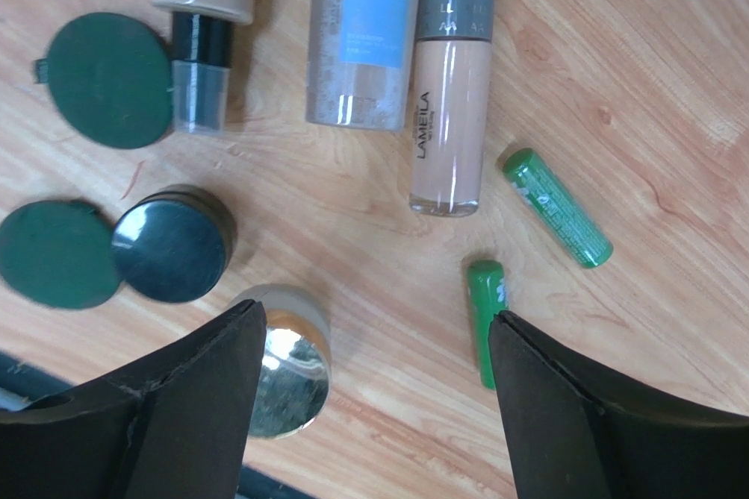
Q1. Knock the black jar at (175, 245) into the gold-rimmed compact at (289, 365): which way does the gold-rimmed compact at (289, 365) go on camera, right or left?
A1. Right

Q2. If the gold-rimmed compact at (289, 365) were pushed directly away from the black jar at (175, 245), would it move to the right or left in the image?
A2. Right

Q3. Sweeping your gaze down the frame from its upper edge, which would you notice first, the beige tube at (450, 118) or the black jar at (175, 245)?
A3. The beige tube

